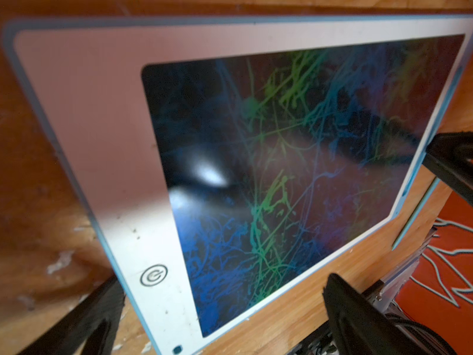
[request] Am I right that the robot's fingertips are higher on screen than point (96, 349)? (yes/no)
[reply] yes
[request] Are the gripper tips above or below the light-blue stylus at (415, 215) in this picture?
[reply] below
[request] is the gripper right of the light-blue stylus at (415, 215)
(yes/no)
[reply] no
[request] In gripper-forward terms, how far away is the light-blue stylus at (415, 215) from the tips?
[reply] approx. 0.171 m
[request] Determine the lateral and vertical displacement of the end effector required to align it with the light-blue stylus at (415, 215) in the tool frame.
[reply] 0.284 m right / 0.095 m down
